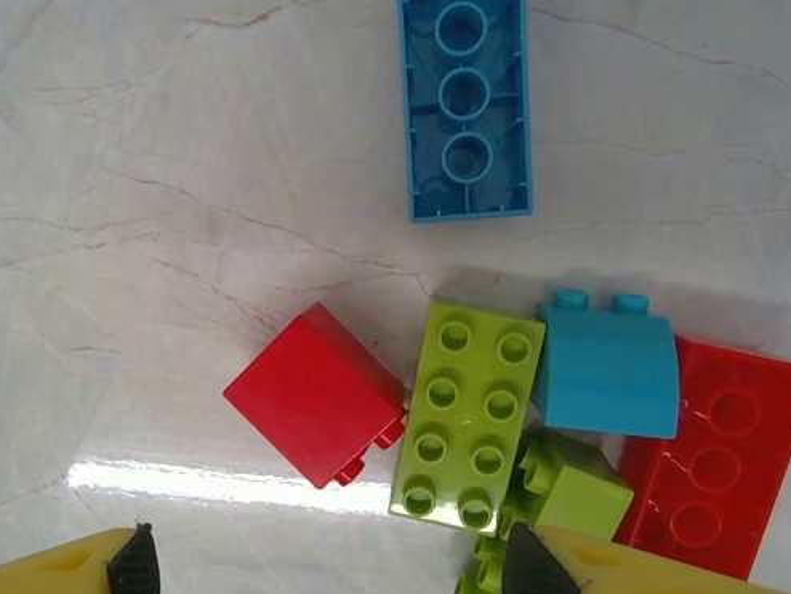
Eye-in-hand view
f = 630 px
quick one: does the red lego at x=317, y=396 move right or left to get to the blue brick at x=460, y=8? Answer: right
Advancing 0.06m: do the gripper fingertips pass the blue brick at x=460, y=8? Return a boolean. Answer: false
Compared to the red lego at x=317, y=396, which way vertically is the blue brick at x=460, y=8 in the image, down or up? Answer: up
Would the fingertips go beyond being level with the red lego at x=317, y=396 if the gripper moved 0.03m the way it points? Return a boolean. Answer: false
